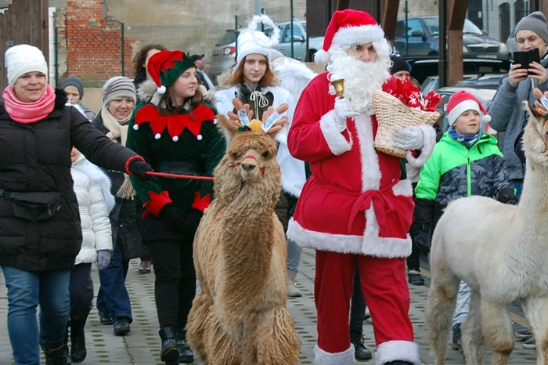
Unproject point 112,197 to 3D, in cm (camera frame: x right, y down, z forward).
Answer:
(-106, 10, 769)

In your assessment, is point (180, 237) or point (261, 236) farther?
point (180, 237)

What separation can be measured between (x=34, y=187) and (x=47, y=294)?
23.8 inches

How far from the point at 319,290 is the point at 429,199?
164 centimetres

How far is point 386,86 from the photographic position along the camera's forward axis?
6.30 metres

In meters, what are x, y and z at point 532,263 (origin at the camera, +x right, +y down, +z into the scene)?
(1.34, 0.42, 5.99)

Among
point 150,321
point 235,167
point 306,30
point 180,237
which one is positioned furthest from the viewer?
point 306,30

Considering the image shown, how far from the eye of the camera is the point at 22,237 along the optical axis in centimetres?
606

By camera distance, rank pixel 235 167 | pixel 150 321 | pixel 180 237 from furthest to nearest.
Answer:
pixel 150 321 > pixel 180 237 > pixel 235 167

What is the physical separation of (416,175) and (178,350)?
6.10 ft

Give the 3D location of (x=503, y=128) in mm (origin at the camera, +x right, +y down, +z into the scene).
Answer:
(1507, -357, 7611)

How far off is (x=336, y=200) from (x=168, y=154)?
126 centimetres

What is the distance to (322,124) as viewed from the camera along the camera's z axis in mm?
6097

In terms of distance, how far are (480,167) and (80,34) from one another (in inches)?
1077

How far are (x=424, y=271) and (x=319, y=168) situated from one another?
4951 millimetres

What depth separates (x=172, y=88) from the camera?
702cm

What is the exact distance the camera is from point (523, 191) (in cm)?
607

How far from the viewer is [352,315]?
290 inches

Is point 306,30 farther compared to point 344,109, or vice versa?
point 306,30

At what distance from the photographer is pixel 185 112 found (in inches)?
278

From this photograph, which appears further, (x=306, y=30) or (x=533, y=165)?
(x=306, y=30)

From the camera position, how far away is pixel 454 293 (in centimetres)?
672

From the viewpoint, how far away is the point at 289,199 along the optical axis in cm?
912
